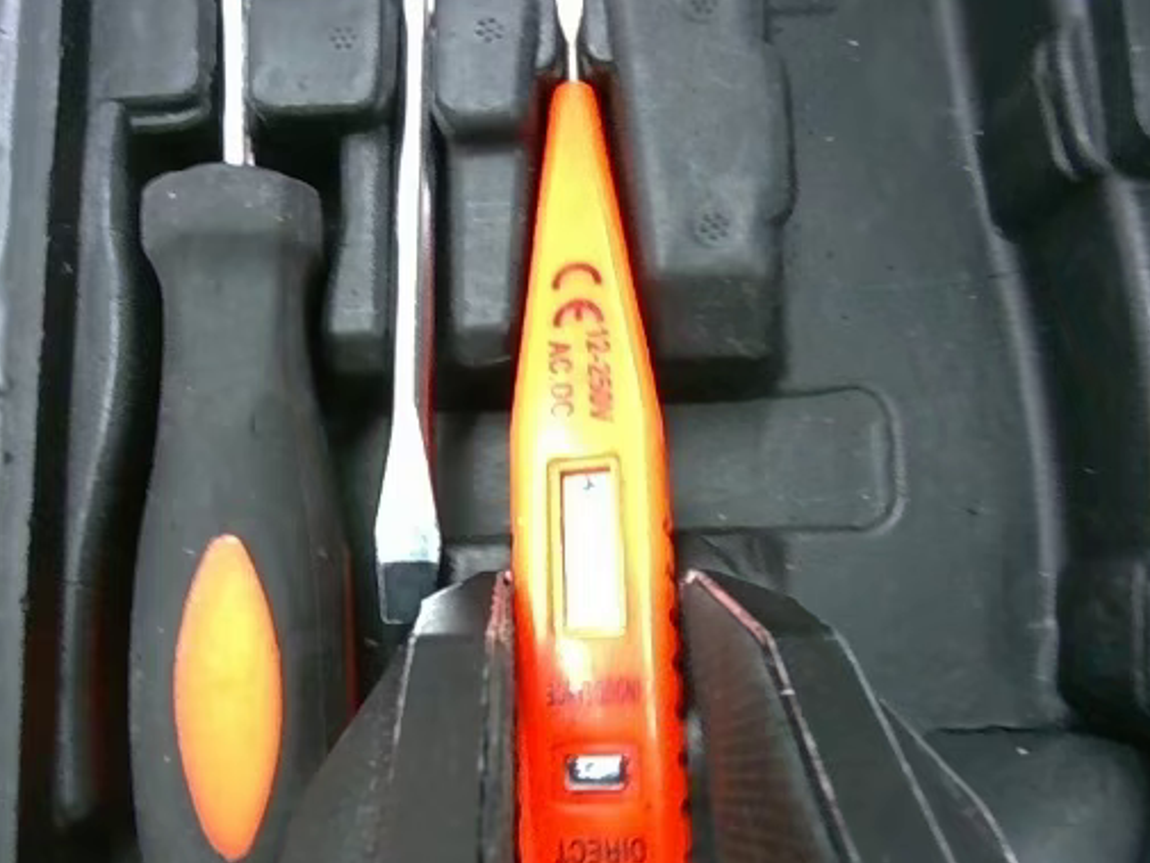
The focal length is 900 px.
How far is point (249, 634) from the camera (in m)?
0.091
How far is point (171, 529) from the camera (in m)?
0.093
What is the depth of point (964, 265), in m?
0.123
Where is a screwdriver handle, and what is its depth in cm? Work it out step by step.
Pixel: (228, 670)
Edges: (140, 563), (345, 563)
Apparent span = 345 − 140 = 205 px
Real span ≈ 2.1 cm
Distance = focal length × real span / apparent span = 900 × 2.1 / 205 = 9.2 cm
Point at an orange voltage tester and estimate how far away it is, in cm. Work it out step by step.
Pixel: (593, 559)
Edges: (513, 538), (668, 528)
Apparent span = √((668 − 513)² + (538 − 528)²) = 155 px
Real span ≈ 1.7 cm
Distance = focal length × real span / apparent span = 900 × 1.7 / 155 = 9.9 cm
